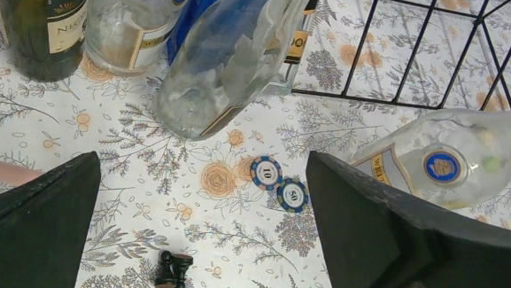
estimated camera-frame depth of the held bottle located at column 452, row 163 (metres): 0.306
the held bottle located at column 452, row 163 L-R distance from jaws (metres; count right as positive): +0.199
